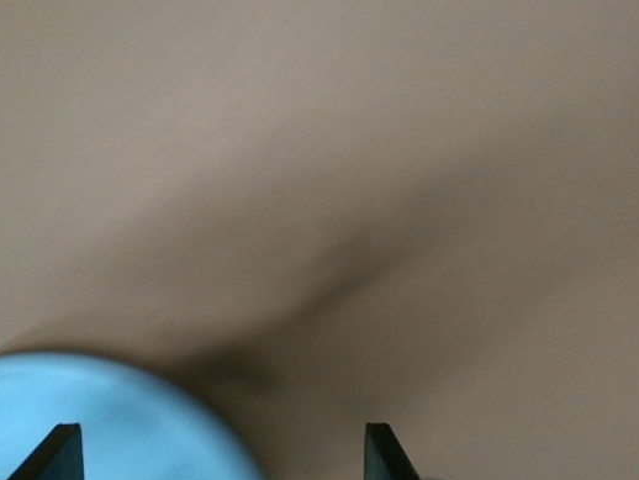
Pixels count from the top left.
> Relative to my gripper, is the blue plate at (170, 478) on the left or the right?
Left.
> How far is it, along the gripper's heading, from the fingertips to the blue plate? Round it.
Approx. 0.06 m.
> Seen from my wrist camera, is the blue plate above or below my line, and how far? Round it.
0.05 m down.
